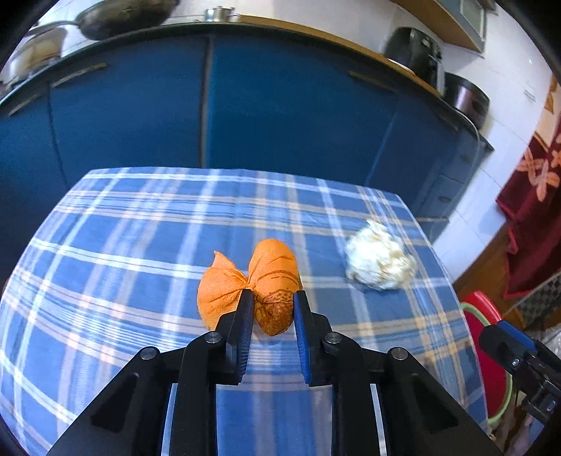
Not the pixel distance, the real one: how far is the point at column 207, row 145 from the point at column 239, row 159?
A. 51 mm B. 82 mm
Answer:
B.
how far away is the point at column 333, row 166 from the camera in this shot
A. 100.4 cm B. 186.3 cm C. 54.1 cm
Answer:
C.
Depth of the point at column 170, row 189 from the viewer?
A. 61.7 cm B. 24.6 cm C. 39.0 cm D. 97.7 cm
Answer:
B.
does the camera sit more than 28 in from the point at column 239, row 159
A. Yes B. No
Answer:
B.
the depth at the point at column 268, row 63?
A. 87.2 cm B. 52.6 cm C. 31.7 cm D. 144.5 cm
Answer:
C.
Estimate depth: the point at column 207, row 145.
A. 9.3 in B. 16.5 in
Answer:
B.
